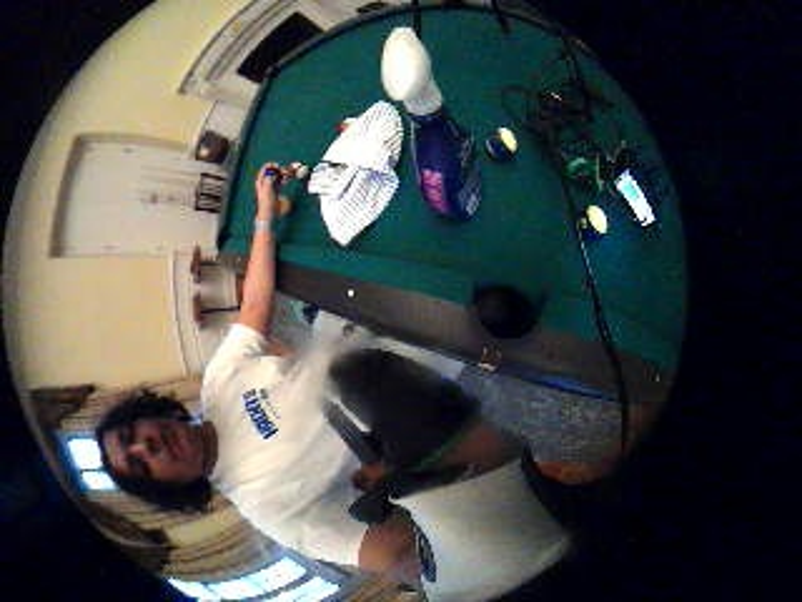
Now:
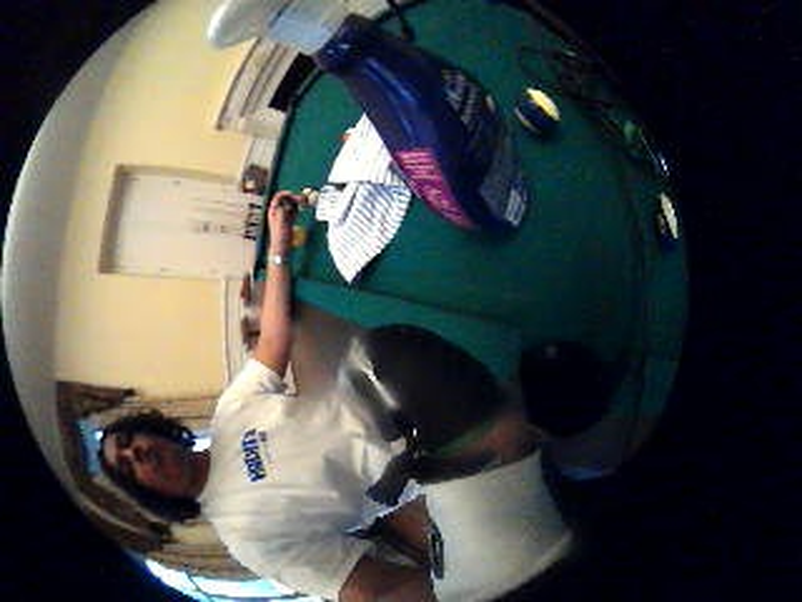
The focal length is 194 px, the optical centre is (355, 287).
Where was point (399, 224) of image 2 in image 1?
[387, 204]
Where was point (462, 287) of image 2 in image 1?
[433, 250]
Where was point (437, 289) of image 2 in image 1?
[415, 251]
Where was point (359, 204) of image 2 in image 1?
[358, 184]
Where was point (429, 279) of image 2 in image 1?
[410, 245]
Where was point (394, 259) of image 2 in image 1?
[382, 230]
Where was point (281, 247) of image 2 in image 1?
[269, 214]
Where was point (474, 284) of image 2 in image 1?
[441, 248]
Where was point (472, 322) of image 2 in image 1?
[442, 270]
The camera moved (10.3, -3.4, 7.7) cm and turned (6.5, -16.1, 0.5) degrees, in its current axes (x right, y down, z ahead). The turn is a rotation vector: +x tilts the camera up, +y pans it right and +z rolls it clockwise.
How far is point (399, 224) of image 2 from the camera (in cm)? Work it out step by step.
In image 1: (387, 204)
Lens distortion: small
Without the rotation = (387, 204) rotated by (-6.5, 16.1, -0.5) degrees = (444, 222)
Parallax in x = 444 − 399 = 45 px
Pixels from centre = 444 − 355 = 89 px
Depth = (focal length × move right − pixels from centre × move ahead) ÷ parallax = (194 × 10.3 − 89 × 7.7) ÷ 45 = (1998.2 − 685.3) ÷ 45 = 1312.9 ÷ 45 = 29.2 cm
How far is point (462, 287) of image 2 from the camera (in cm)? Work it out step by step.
In image 1: (433, 250)
Lens distortion: too large to triangulate
Estimated depth ≈ 21.8 cm
